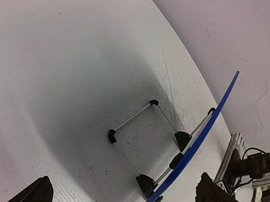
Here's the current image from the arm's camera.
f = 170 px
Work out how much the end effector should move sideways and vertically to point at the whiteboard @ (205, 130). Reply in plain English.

For the TCP to aim directly at the whiteboard @ (205, 130), the required in-plane correction is 7.3 cm right and 0.1 cm up.

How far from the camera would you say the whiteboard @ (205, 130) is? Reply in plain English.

The photo places the whiteboard @ (205, 130) at a depth of 14.4 cm.

